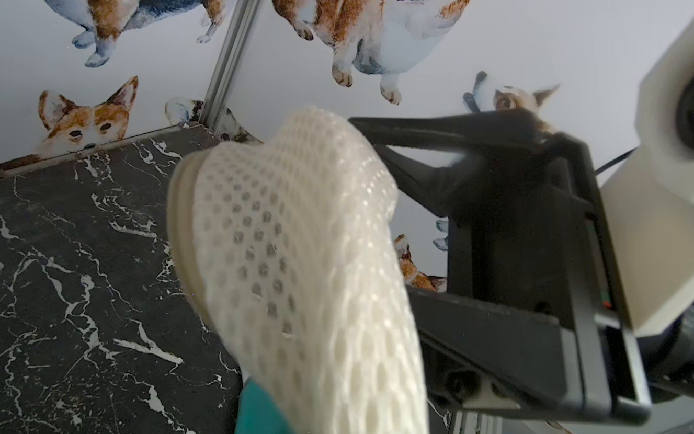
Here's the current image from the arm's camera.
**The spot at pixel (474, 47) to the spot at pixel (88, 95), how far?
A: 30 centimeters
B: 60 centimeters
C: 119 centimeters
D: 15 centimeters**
B

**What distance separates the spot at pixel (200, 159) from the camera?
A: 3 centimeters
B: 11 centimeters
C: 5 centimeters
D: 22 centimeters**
B

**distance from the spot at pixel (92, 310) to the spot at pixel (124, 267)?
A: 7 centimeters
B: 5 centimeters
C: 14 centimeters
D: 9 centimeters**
A

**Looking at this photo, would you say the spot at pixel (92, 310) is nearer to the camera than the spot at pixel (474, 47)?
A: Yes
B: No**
A

